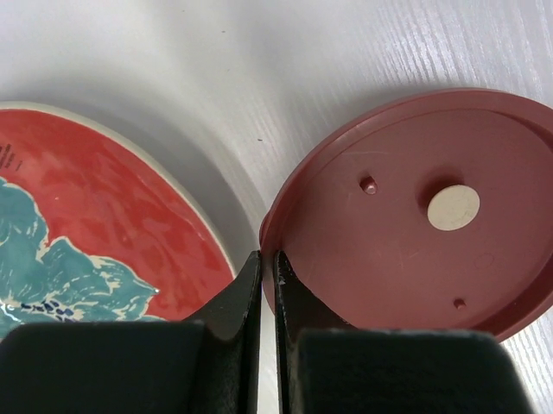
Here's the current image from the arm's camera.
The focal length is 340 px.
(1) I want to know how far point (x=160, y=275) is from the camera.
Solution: From the viewpoint of this photo, point (x=160, y=275) is 0.200 m away.
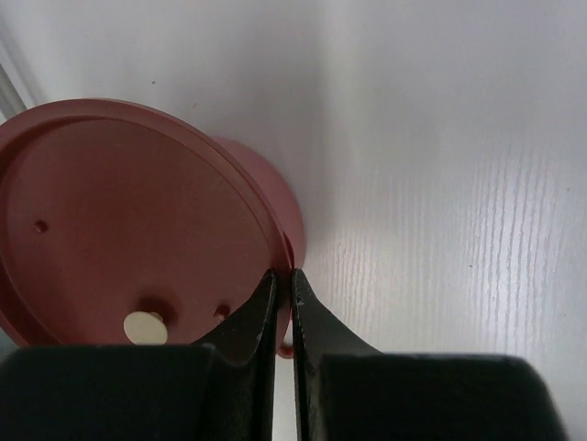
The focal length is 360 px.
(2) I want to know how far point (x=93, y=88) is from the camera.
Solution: From the viewpoint of this photo, point (x=93, y=88) is 0.267 m away.
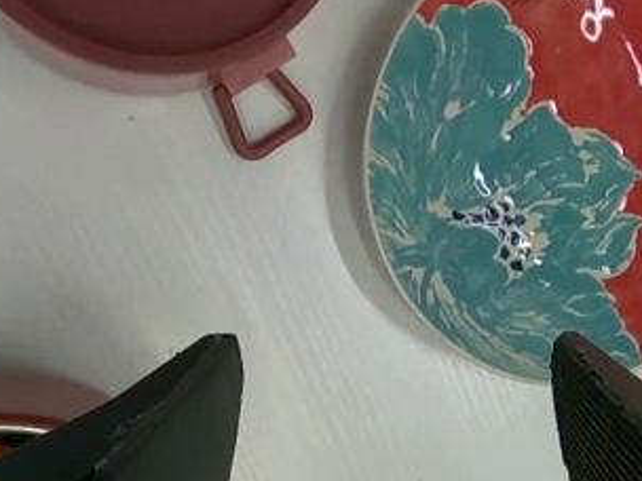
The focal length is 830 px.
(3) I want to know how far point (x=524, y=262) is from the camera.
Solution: From the viewpoint of this photo, point (x=524, y=262) is 0.395 m away.
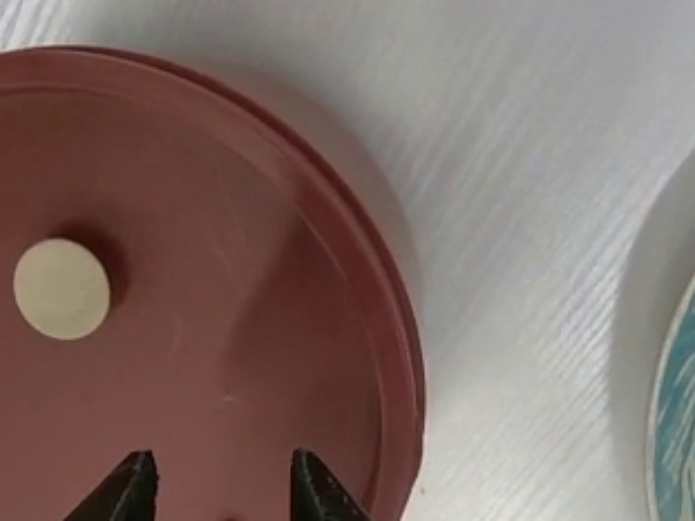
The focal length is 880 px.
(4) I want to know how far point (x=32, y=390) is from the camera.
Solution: From the viewpoint of this photo, point (x=32, y=390) is 0.183 m away.
